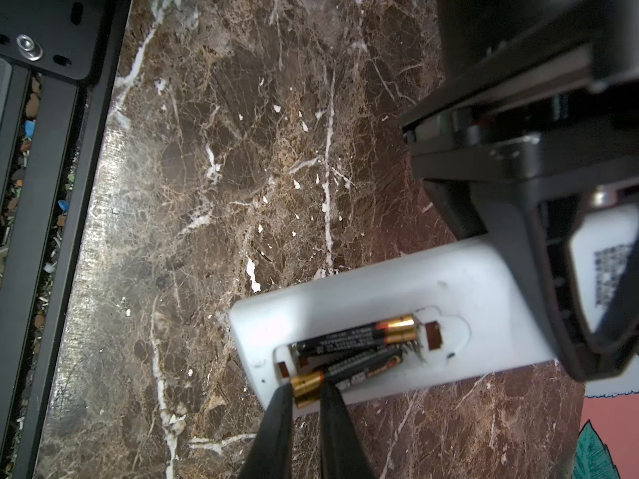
The remote control at (401, 290) sits 9.4 centimeters from the camera.
The straight-line distance between the remote control at (401, 290) and the point at (354, 414) is 25.9 centimeters.
The point at (385, 117) and the point at (247, 32) are 16.0 centimeters apart.
Between the point at (28, 384) and the point at (423, 68), the distance is 47.2 centimeters.
